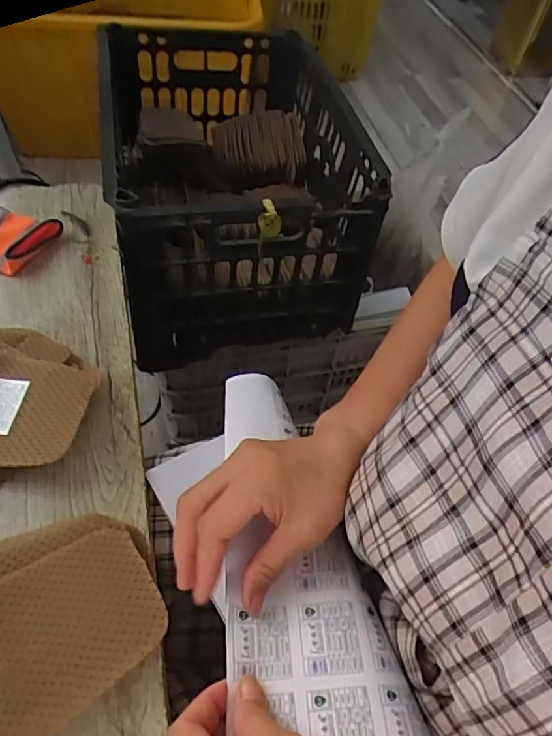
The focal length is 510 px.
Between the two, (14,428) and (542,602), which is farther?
(14,428)

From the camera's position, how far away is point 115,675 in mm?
295

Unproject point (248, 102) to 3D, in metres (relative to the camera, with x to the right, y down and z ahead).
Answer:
(-0.051, -0.497, 0.957)

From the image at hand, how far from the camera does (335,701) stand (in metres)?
0.273

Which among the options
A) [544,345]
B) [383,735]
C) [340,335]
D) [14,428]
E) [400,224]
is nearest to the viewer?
[544,345]

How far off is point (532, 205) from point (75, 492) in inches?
13.75

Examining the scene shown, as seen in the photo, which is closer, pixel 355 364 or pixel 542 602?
pixel 542 602

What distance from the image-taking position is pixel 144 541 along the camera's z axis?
1.184 ft

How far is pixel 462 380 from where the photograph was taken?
0.244 m

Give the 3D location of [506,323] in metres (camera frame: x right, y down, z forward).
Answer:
(0.105, -0.020, 0.234)

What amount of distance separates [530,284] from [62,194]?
1.747 feet

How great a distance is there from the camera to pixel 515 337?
8.89 inches

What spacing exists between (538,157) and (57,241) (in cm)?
46.2

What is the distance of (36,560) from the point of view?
328mm

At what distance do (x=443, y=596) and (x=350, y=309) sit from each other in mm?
556

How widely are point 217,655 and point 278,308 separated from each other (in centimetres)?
43.0

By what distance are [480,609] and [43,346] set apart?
381mm

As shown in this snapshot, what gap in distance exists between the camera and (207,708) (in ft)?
0.847

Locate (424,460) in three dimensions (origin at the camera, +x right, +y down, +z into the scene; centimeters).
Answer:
(7.3, 4.6, 25.2)

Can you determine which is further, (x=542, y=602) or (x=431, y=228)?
(x=431, y=228)

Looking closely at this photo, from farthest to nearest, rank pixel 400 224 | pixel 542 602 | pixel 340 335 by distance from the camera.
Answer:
pixel 400 224
pixel 340 335
pixel 542 602

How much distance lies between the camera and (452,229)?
0.338 metres

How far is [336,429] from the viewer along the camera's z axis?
340mm
